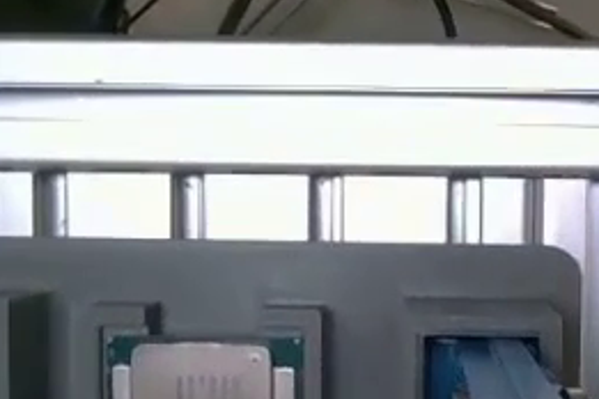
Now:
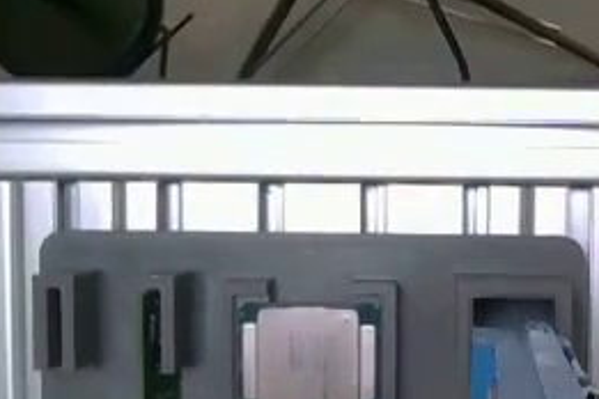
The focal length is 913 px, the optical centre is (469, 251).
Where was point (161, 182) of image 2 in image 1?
[39, 172]
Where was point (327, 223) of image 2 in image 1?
[261, 228]
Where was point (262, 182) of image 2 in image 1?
[175, 172]
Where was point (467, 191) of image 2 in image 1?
[439, 184]
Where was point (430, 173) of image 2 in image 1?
[390, 160]
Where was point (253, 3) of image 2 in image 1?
out of view
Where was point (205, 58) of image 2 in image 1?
hidden
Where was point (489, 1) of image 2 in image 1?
out of view
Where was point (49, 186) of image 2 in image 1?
out of view
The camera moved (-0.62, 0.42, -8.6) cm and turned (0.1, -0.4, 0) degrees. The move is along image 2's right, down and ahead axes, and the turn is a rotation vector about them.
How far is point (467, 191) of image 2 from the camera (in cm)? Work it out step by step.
Same point in image 1: (439, 184)
Lens distortion: small
With the camera's turn undone = (439, 184) rotated by (-0.1, 0.4, 0) degrees = (445, 186)
Parallax in x = 445 - 467 = -22 px
Pixels from centre = 445 - 469 = -24 px
Depth = (focal length × move right - pixels from centre × move ahead) / parallax = (913 × (-0.62) - (-24) × (-8.6)) / (-22) = (-566.06 - 206.4) / (-22) = -772.46 / (-22) = 35.1 cm
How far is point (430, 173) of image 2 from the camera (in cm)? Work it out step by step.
Same point in image 1: (390, 160)
Lens distortion: small
With the camera's turn undone = (390, 160) rotated by (-0.1, 0.4, 0) degrees = (396, 162)
Parallax in x = 396 - 430 = -34 px
Pixels from centre = 396 - 469 = -73 px
Depth = (focal length × move right - pixels from centre × move ahead) / parallax = (913 × (-0.62) - (-73) × (-8.6)) / (-34) = (-566.06 - 627.8) / (-34) = -1193.86 / (-34) = 35.1 cm
